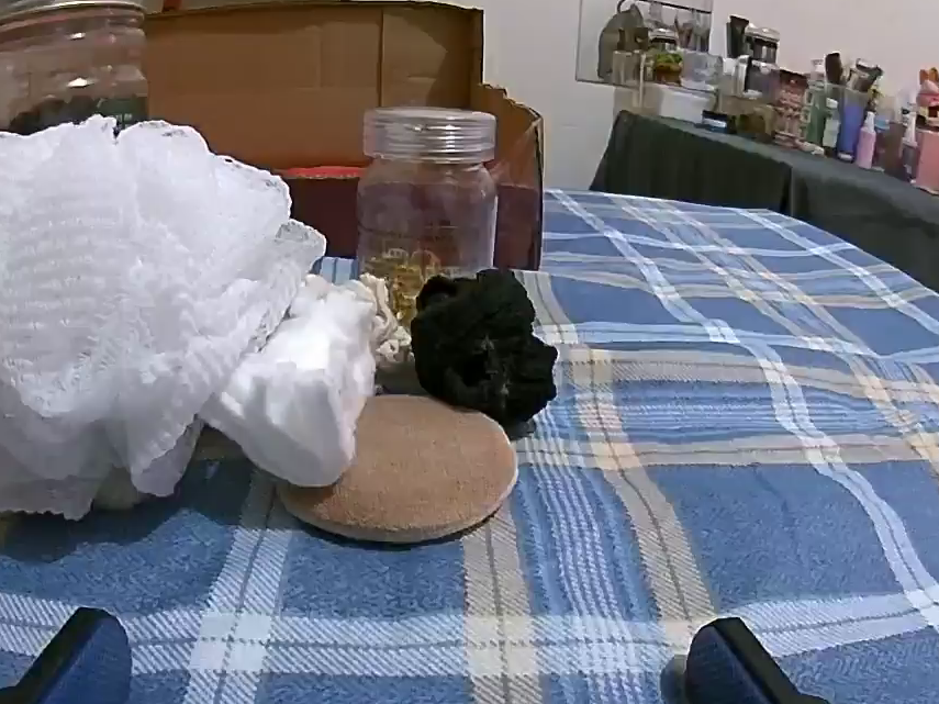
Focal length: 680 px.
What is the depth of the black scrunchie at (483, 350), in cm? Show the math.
Actual span ≈ 3.4 cm
Edge pixels: (414, 363), (545, 343)
Span in the image = √((545 - 414)² + (363 - 343)²) = 133 px
Depth = focal length · actual span / span in the image = 680 · 3.4 / 133 = 17.4 cm
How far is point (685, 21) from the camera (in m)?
1.157
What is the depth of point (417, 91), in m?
0.488
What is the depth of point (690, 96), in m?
1.155
